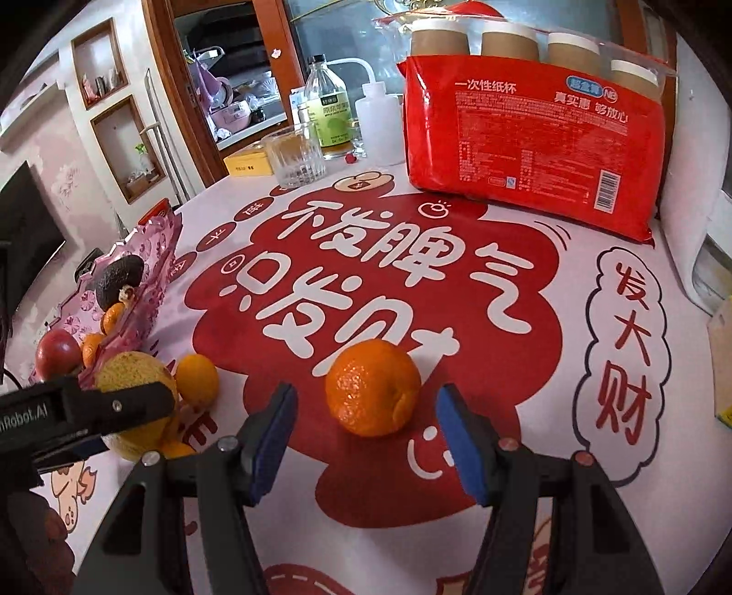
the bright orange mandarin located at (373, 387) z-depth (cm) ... 11.2
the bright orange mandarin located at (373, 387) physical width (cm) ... 4.2
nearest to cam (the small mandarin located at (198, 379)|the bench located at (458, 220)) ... small mandarin
